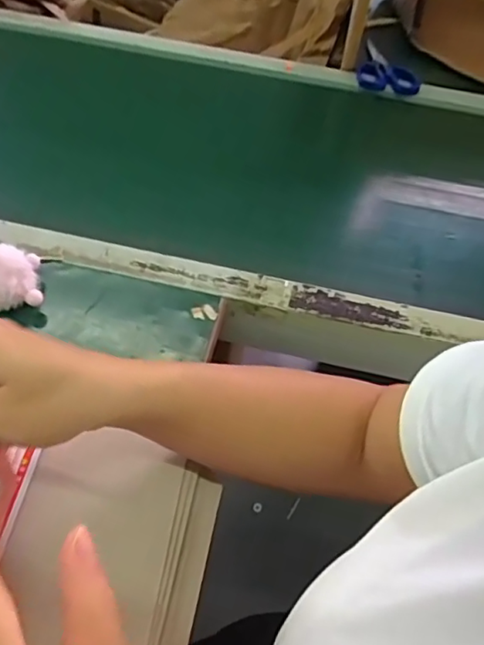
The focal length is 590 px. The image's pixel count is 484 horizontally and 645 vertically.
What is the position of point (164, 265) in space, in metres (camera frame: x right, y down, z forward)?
(-0.072, -0.052, 0.552)

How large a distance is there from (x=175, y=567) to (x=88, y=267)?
0.29 m

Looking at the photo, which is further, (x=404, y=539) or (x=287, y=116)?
(x=287, y=116)

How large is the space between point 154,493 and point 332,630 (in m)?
0.17

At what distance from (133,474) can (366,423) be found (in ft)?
0.51

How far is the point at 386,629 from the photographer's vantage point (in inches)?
8.80

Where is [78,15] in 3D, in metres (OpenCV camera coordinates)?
(-0.384, -0.716, 1.413)

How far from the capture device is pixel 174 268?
21.65 inches

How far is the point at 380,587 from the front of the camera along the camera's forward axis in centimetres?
24.2

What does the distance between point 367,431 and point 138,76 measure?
753 mm

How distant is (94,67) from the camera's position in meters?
0.94

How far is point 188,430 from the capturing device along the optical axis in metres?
0.35

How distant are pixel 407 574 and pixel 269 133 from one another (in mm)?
854

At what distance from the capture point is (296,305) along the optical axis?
0.54 m

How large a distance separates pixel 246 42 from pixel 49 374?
1085 mm

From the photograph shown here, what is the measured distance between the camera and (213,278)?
549 mm

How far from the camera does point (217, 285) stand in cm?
54.5

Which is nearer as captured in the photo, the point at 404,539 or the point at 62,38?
the point at 404,539

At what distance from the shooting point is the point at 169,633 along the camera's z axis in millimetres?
332

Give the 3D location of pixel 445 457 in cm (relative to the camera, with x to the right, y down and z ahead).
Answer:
(10.5, 7.1, 31.2)

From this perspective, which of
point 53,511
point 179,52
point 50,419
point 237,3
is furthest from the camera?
point 237,3

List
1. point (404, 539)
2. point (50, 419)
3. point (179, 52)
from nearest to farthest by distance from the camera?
1. point (404, 539)
2. point (50, 419)
3. point (179, 52)

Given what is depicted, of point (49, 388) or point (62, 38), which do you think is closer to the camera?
point (49, 388)
